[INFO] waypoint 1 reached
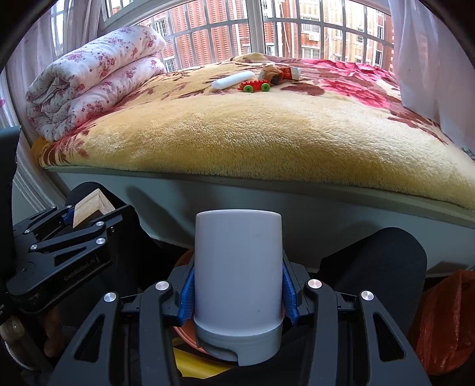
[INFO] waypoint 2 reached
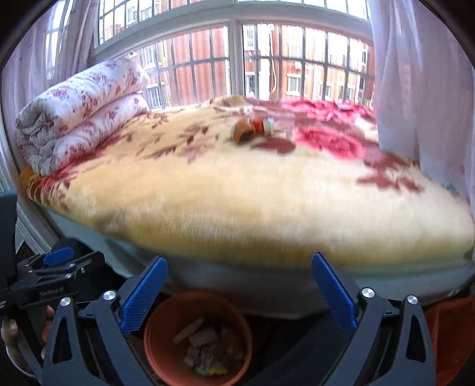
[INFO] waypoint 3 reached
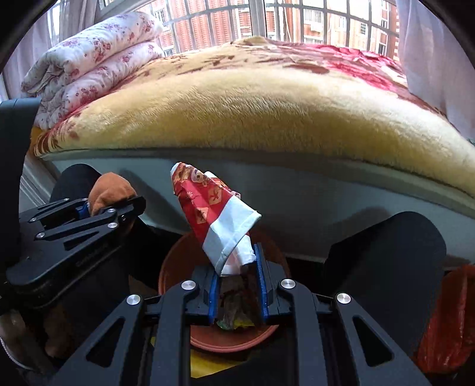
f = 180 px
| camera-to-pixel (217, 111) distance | 6.3 inches |
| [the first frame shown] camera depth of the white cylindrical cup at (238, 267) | 3.1 inches |
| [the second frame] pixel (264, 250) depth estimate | 7.7 inches |
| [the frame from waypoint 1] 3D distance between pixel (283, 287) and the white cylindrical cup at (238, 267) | 1.2 inches |
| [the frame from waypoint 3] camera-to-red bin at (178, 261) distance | 13.5 inches |
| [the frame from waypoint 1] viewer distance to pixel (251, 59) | 22.0 inches |
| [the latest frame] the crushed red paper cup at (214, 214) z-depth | 3.6 inches |
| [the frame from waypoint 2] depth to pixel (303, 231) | 7.5 inches |
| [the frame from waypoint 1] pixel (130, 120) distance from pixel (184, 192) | 6.7 inches |
